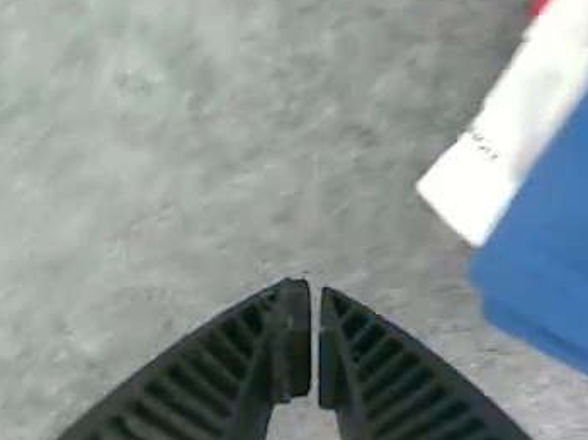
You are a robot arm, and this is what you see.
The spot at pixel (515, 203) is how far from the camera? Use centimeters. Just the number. 17.8
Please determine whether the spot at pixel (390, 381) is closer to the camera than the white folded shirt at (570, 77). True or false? true
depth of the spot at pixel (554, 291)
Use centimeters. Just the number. 17.8
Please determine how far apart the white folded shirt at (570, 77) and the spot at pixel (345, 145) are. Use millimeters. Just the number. 73
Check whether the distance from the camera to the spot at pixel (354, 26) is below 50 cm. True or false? true
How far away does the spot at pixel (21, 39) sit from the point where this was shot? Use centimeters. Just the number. 22.6
